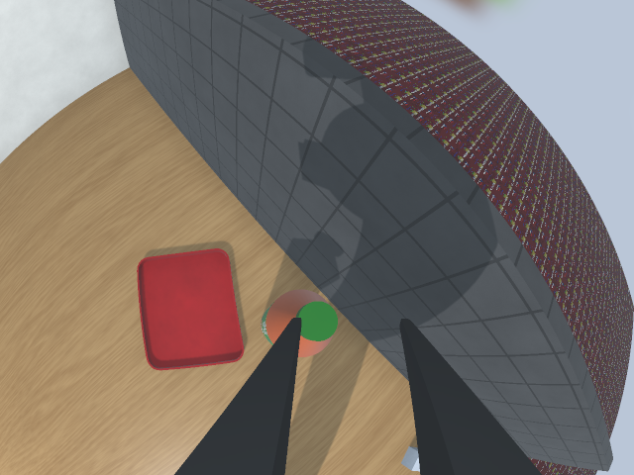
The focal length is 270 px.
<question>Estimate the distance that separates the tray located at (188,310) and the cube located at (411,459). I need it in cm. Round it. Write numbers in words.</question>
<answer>Forty-four centimetres</answer>
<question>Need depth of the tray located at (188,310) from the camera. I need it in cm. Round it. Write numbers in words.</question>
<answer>Thirty-five centimetres</answer>
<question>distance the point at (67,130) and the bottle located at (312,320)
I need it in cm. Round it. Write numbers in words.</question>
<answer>Sixty-five centimetres</answer>
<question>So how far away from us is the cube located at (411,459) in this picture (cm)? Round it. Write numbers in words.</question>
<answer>Thirty-two centimetres</answer>
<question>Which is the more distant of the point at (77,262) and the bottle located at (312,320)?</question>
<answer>The point at (77,262)</answer>
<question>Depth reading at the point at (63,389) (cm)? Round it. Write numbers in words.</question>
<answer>Twenty-four centimetres</answer>
